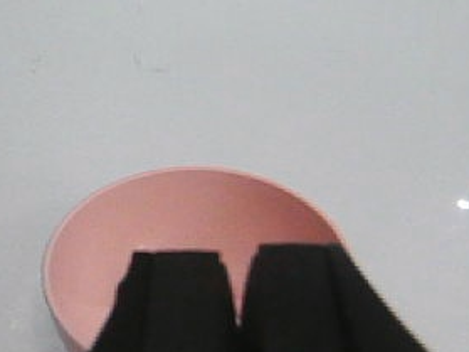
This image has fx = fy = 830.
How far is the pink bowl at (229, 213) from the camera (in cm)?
40.8
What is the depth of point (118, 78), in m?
0.609
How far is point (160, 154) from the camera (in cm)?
53.1
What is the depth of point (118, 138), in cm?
54.3
